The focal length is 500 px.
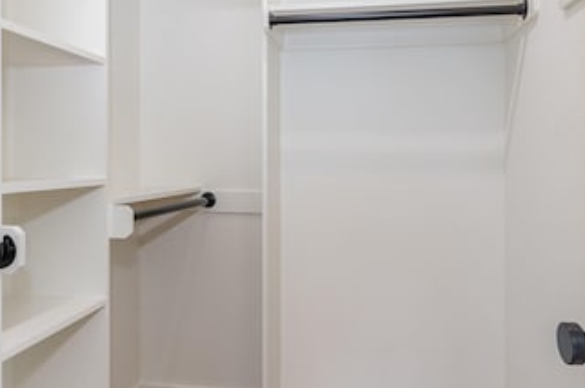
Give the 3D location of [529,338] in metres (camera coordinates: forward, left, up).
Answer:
(1.64, -0.75, -0.45)

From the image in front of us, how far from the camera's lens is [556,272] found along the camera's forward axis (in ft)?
4.51

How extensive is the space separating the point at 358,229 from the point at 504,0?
3.24 ft

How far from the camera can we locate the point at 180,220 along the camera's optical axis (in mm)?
2144

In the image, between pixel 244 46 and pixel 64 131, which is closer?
pixel 64 131

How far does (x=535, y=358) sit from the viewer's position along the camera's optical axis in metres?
1.59

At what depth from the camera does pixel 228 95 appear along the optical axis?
2062mm

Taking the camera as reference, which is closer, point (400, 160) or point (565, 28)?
point (565, 28)

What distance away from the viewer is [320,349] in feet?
6.87

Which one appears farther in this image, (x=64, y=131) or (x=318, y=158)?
(x=318, y=158)

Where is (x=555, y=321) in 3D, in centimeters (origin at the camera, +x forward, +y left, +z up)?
(138, -70, -34)

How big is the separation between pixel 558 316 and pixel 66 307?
1.30 metres

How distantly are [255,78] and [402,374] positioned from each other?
1340mm

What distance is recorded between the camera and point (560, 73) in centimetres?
132

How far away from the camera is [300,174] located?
205 centimetres

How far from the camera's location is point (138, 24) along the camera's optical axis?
208 cm

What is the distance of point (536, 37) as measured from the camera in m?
1.50

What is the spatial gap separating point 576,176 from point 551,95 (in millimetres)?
285

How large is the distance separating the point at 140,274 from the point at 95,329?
81cm

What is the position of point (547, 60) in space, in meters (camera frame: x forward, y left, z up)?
(1.41, -0.73, 0.39)

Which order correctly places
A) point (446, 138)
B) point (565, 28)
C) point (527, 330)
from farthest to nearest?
point (446, 138)
point (527, 330)
point (565, 28)

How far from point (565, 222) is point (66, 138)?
1343 mm

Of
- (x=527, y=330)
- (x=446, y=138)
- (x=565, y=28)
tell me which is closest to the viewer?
(x=565, y=28)
